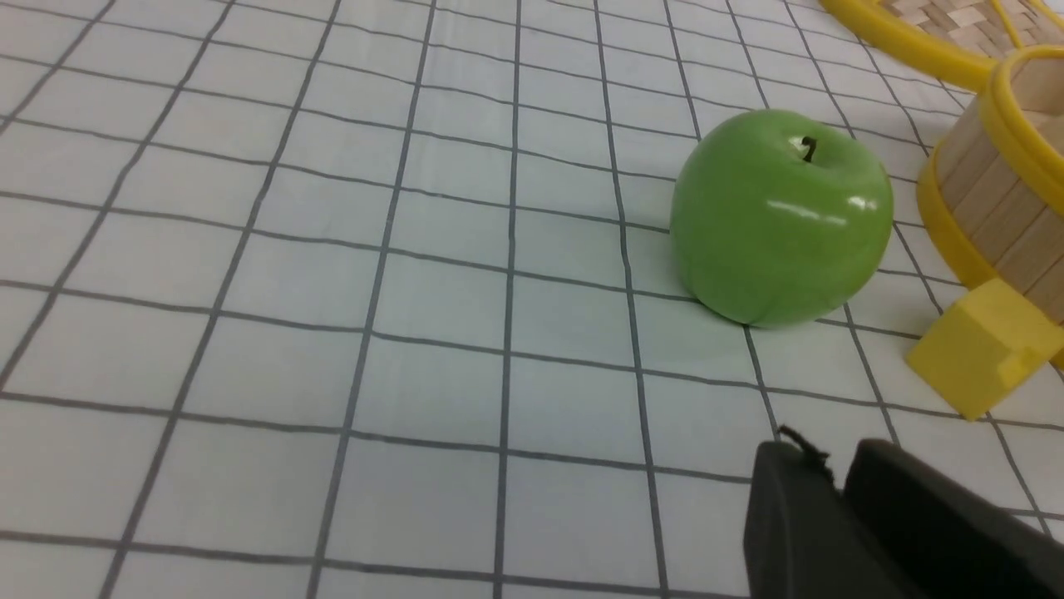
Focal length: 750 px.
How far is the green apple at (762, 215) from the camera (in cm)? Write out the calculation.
Actual size ~ 7.7 cm
Opposite edges: (676, 182), (879, 262)
Apparent size = sqrt((879 - 676)**2 + (262 - 182)**2) = 218 px
Depth = focal length * actual size / apparent size = 750 * 7.7 / 218 = 26.5 cm
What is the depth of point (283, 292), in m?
0.257
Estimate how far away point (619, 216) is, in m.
0.327
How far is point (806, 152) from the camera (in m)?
0.270
